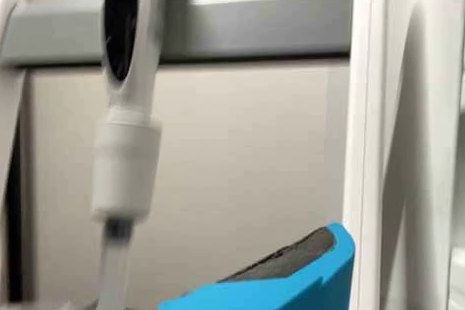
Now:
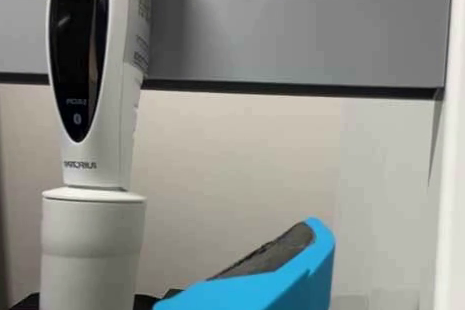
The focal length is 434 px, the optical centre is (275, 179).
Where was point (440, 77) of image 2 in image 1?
[350, 45]
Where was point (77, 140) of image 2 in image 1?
[117, 88]
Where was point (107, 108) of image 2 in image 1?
[136, 68]
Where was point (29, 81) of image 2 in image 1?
[82, 68]
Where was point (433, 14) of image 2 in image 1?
[344, 8]
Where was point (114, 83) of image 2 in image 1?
[141, 54]
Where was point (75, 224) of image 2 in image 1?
[115, 140]
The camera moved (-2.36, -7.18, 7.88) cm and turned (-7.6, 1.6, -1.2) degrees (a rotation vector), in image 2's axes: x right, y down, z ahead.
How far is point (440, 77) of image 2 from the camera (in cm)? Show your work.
Match in image 1: (350, 45)
Lens distortion: small
Corrected for the turn = (350, 45) rotated by (7.6, -1.6, 1.2) degrees = (345, -19)
Shift in y = -19 - 77 = -96 px
Pixels from centre = -19 - 179 = -198 px
Depth = (focal length * move down - pixels from centre * move ahead) / shift = (434 * (-7.18) - (-198) * 7.88) / (-96) = (-3116.12 - (-1560.24)) / (-96) = -1555.88 / (-96) = 16.2 cm
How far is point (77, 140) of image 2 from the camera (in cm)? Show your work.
Match in image 1: (117, 88)
Lens distortion: small
Corrected for the turn = (117, 88) rotated by (7.6, -1.6, 1.2) degrees = (99, 21)
Shift in y = 21 - 140 = -119 px
Pixels from centre = 21 - 179 = -158 px
Depth = (focal length * move down - pixels from centre * move ahead) / shift = (434 * (-7.18) - (-158) * 7.88) / (-119) = (-3116.12 - (-1245.04)) / (-119) = -1871.08 / (-119) = 15.7 cm
